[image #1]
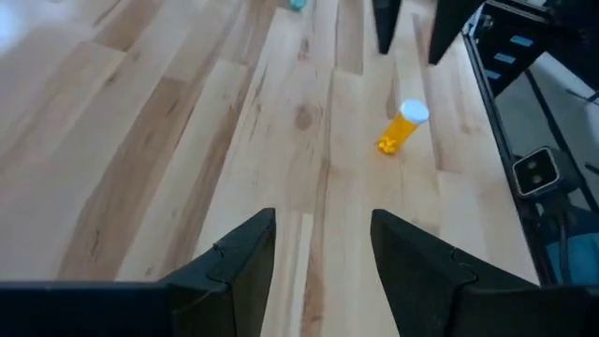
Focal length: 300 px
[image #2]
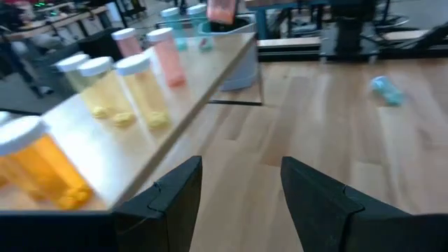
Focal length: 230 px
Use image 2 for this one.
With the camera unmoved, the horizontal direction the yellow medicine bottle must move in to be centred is right.
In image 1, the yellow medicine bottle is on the right.
